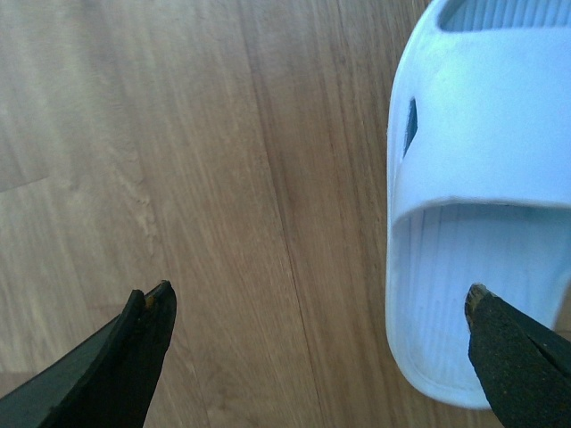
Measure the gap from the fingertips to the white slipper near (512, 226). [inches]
5.8 in
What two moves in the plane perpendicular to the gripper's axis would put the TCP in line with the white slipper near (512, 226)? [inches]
right by 4.5 in / down by 1.2 in
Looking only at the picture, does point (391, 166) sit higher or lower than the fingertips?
higher
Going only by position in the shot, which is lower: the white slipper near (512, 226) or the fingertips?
the fingertips
